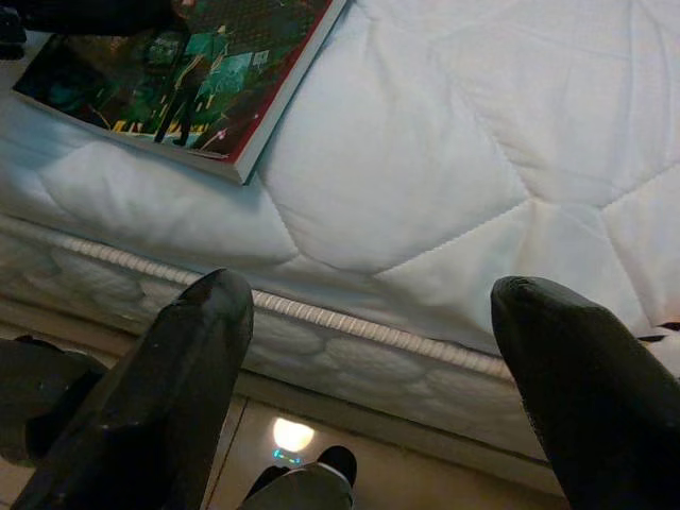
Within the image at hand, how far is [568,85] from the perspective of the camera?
8.17 inches

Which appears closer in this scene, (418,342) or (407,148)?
(407,148)

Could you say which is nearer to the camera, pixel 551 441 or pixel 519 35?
pixel 551 441

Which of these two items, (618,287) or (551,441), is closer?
(551,441)

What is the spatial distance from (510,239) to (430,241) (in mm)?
36

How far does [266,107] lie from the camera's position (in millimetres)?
202

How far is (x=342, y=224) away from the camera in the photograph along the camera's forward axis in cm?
20.7

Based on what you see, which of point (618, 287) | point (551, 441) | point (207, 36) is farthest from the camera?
point (207, 36)

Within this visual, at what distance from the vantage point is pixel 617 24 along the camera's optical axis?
219mm

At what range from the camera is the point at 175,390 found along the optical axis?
0.06 m

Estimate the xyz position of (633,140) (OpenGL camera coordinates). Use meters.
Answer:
(0.135, 0.051, -0.197)

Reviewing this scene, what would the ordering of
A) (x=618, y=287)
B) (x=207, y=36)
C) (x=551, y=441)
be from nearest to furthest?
(x=551, y=441) → (x=618, y=287) → (x=207, y=36)

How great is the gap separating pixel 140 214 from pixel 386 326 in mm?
150

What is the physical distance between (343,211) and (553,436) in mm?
143

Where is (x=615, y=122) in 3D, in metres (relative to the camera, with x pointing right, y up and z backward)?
(0.128, 0.060, -0.200)

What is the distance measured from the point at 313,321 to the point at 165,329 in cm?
19.0

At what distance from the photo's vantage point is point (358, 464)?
0.66 meters

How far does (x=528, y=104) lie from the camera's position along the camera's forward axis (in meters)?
0.21

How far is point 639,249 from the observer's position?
0.621ft

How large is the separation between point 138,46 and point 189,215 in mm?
93

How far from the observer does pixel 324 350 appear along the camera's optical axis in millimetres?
293

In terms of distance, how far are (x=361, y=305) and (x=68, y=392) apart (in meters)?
0.25

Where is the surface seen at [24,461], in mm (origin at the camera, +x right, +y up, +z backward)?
(-239, -159, -328)
